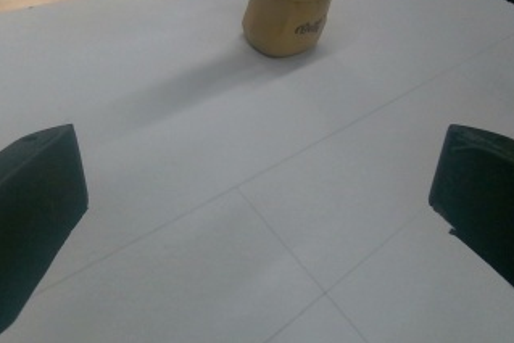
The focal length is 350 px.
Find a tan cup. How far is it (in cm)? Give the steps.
Location: (289, 15)
Endpoints: (244, 16), (326, 16)
Size in the image = 326 - 244 = 82 px
Actual size ≈ 8.1 cm
Distance from the camera = focal length · actual size / size in the image = 350 · 8.1 / 82 = 34.6 cm
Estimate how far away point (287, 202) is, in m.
0.250
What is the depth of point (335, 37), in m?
0.396
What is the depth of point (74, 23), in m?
0.354
